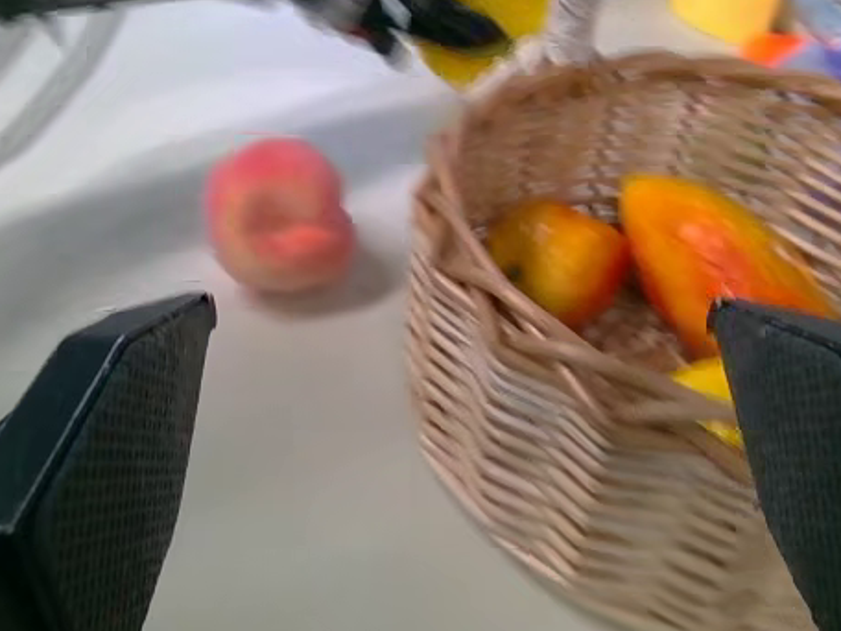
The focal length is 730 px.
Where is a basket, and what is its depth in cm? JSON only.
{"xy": [615, 447], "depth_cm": 17.3}
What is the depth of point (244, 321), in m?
0.32
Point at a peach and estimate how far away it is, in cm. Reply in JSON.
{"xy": [279, 214], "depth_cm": 29.5}
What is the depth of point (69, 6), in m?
0.27
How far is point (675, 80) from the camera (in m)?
0.30
